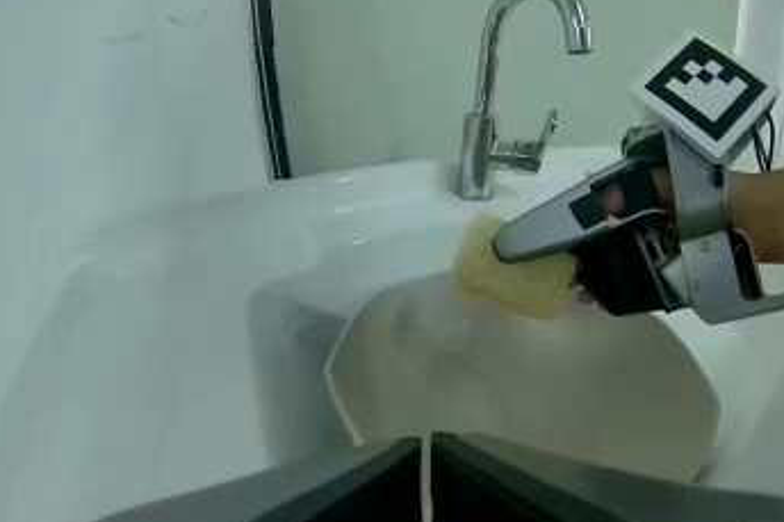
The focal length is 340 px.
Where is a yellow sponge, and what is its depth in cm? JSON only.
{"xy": [534, 290], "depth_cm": 23.3}
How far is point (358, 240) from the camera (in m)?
0.36
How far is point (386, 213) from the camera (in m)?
0.41
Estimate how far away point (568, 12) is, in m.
0.25
